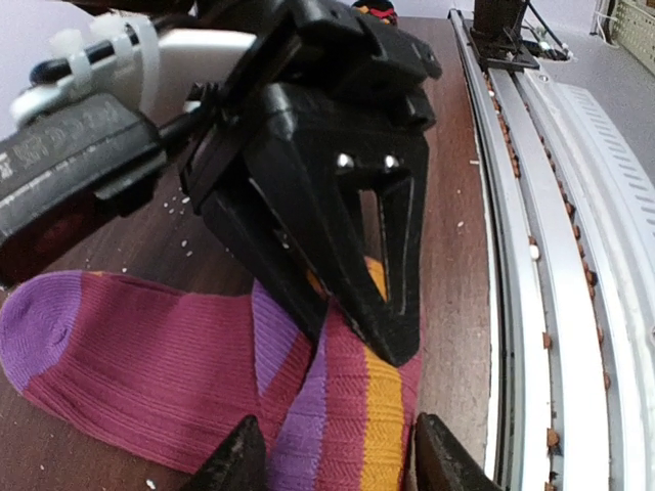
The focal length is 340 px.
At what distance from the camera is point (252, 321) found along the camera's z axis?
0.449ft

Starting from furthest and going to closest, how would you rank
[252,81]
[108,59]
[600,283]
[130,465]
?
[600,283]
[130,465]
[252,81]
[108,59]

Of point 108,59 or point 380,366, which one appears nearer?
point 108,59

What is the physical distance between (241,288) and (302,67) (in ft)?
0.365

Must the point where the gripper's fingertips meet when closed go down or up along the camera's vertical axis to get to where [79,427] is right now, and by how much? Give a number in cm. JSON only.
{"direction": "down", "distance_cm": 2.6}

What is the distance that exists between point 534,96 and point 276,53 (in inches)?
11.01

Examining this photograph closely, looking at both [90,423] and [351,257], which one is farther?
[90,423]

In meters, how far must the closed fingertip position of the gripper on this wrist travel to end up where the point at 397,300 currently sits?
0.044

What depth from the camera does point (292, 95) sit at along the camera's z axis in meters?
0.077

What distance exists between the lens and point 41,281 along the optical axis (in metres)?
0.143

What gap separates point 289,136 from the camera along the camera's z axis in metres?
0.076

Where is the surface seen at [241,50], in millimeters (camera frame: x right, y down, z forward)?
(-27, -57, 82)

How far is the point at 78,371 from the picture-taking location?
12.4cm

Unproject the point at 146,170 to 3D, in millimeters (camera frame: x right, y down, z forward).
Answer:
(-43, -19, 68)

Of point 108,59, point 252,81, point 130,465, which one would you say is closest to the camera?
point 108,59

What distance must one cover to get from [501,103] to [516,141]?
0.061 m

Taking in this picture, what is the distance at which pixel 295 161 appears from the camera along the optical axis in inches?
3.09

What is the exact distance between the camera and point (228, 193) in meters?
0.109

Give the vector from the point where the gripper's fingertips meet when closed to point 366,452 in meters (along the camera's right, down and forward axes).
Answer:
(0.007, 0.000, -0.013)

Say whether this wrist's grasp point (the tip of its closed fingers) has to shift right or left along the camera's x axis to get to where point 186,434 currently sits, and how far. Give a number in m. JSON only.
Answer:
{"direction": "left", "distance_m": 0.059}

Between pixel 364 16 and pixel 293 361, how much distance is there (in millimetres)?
113

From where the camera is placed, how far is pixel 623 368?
109 millimetres

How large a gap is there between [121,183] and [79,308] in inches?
4.81

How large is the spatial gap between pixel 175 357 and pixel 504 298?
149 mm

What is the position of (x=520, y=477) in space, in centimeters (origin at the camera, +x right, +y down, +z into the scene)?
(6.7, 8.1, 9.5)

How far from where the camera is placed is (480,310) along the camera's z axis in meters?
0.140

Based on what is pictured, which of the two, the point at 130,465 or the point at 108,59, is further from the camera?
the point at 130,465
